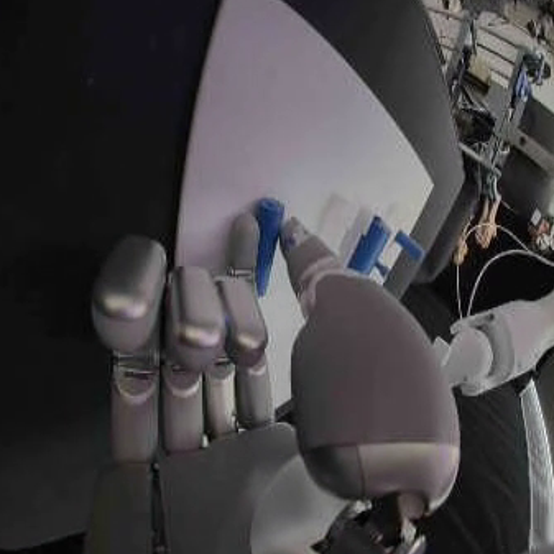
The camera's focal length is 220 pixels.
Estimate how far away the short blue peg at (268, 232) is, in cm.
12.4
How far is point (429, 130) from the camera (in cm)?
19.5
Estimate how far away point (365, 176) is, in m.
0.161
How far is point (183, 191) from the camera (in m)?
0.090
